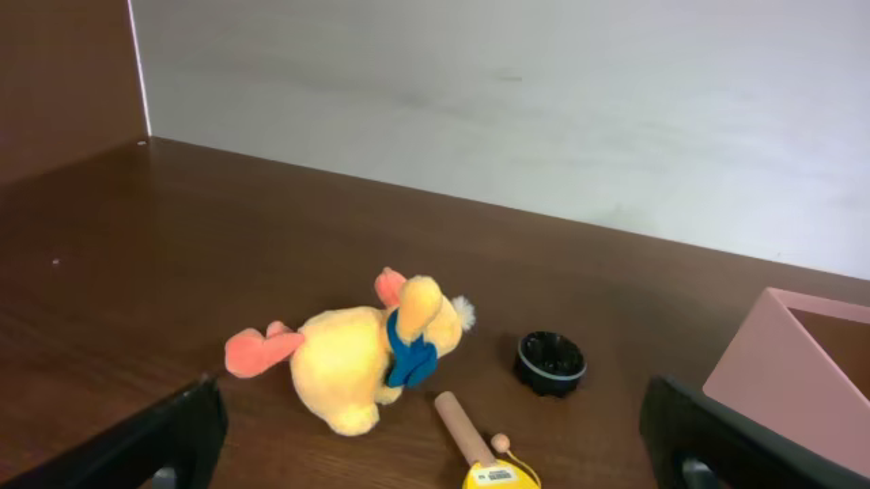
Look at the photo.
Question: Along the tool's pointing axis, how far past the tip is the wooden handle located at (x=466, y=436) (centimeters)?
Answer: 12.4 cm

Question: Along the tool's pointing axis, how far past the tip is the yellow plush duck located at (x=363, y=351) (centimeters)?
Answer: 14.0 cm

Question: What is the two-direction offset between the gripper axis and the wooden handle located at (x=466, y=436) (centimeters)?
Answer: 1.9 cm to the right, 15.7 cm down

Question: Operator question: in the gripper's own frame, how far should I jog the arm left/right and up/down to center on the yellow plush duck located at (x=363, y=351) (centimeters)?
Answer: 4.4 cm to the left, 10.2 cm down

